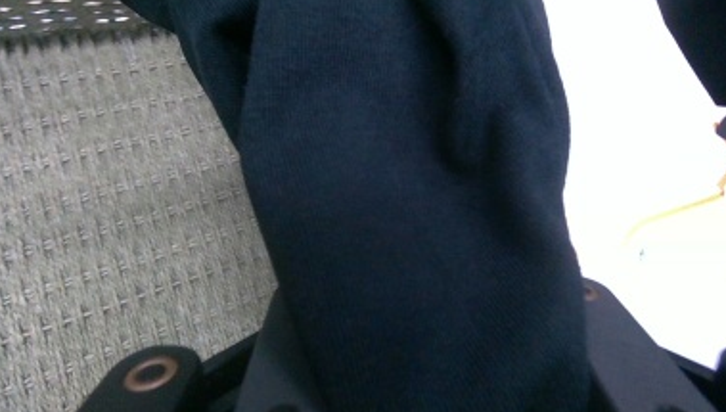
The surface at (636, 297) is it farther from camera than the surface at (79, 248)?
yes

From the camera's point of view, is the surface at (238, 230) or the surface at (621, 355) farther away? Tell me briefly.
the surface at (238, 230)

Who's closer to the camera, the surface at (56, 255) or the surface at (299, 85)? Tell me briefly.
The surface at (299, 85) is nearer.

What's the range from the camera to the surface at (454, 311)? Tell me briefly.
The camera is 6.2 centimeters from the surface at (454, 311).

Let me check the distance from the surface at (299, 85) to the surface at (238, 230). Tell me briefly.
It comes to 25.2 centimeters.

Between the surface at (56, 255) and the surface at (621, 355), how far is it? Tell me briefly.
It comes to 30.6 centimeters.

